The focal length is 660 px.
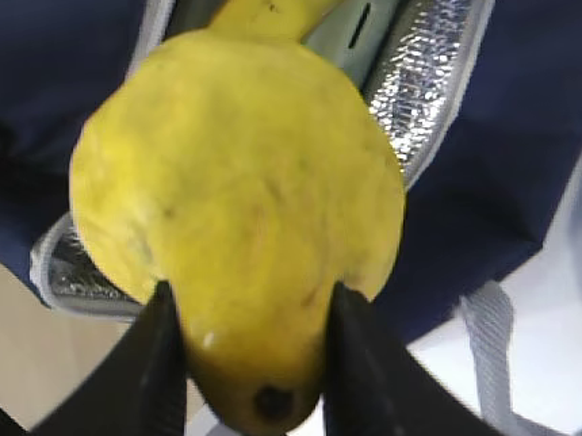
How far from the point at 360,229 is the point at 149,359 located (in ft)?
0.16

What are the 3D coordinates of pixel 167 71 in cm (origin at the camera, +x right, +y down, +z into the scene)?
(-2.2, -2.6, 11.7)

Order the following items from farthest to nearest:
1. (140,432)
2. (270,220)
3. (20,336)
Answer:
(20,336) → (270,220) → (140,432)

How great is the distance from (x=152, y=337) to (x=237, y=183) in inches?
1.11

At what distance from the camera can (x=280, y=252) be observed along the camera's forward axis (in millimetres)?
107

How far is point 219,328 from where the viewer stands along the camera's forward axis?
0.340ft

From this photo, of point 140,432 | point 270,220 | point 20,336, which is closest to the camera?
point 140,432

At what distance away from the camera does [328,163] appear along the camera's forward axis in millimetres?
117

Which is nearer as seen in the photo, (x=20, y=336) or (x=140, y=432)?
(x=140, y=432)

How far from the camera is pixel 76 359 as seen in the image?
1616 mm

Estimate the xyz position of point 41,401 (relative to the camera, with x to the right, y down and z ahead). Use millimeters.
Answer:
(-637, 467, 1693)

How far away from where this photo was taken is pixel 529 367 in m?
0.31

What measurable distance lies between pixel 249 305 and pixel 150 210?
0.02m

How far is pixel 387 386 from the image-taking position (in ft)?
0.28

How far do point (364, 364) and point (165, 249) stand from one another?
0.124 feet

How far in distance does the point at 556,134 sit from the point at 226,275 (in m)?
0.20

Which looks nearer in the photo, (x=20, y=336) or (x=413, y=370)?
(x=413, y=370)

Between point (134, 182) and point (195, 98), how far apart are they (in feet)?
0.06

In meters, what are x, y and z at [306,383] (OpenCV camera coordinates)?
(0.002, 0.027, 0.108)

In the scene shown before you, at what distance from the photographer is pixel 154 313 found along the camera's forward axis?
0.10 metres

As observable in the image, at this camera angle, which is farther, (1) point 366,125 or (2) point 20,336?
(2) point 20,336

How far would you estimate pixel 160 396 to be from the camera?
88 millimetres

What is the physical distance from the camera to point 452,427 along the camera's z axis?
0.256ft
